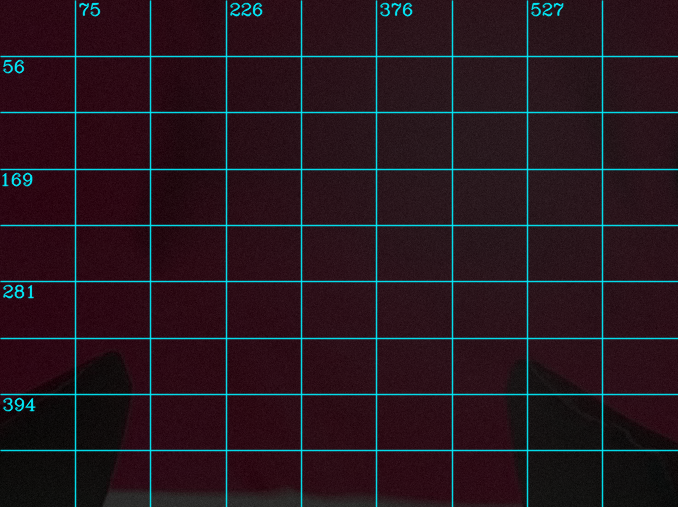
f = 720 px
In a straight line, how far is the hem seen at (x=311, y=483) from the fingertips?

approx 10.9 cm

